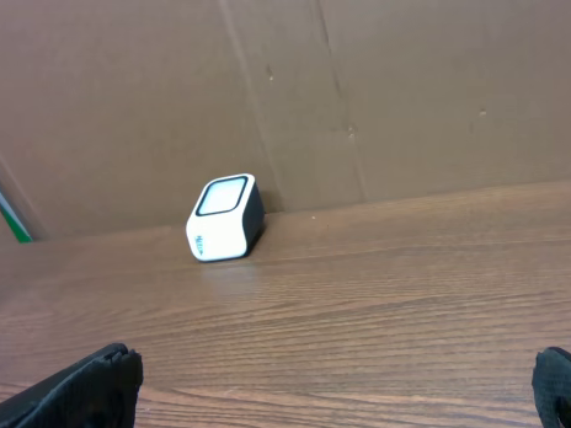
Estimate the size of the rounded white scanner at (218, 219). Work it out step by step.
Real span ≈ 12.3 cm
Endpoints: (186, 226), (264, 210)
Span in the image = √((264 − 186)² + (226 − 210)²) = 80 px
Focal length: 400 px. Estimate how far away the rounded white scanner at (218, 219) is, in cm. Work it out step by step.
Depth = focal length × real span / span in the image = 400 × 12.3 / 80 = 61.5 cm
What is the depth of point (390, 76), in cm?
56.3
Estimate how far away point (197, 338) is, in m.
0.431
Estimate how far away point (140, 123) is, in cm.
70.6
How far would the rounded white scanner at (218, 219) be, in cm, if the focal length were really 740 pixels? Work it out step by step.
Depth = focal length × real span / span in the image = 740 × 12.3 / 80 = 113.8 cm
